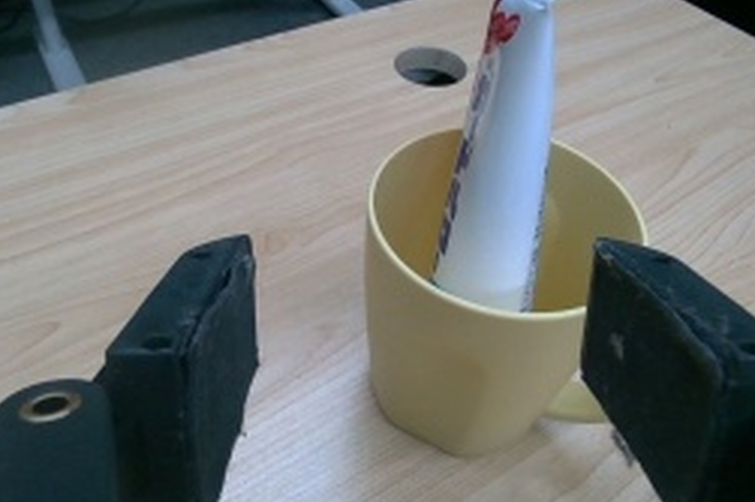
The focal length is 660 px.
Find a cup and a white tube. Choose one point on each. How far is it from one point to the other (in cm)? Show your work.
Cup: at (476, 365), depth ≈ 19.7 cm
White tube: at (488, 241), depth ≈ 20.4 cm
Offset across the image ≈ 3.8 cm
Depth offset = 20.4 − 19.7 = 0.7 cm
Total distance = √(offset across the image² + depth offset²) = √(3.8² + 0.7²) = 3.9 cm
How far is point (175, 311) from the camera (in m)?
0.078
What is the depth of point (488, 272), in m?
0.207
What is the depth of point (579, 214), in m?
0.234
